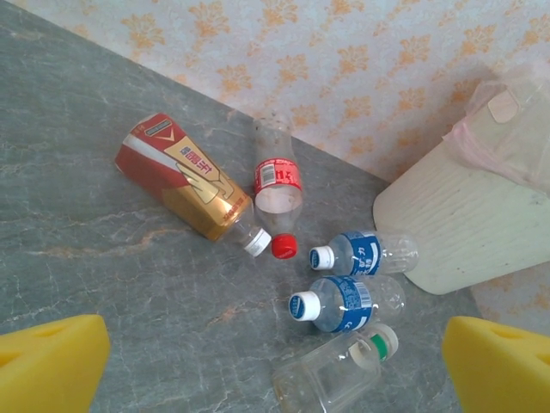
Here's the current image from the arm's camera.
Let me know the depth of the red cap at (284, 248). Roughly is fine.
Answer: approximately 39 cm
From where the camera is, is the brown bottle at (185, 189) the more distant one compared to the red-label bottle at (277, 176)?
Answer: no
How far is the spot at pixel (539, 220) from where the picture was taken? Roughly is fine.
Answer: approximately 43 cm
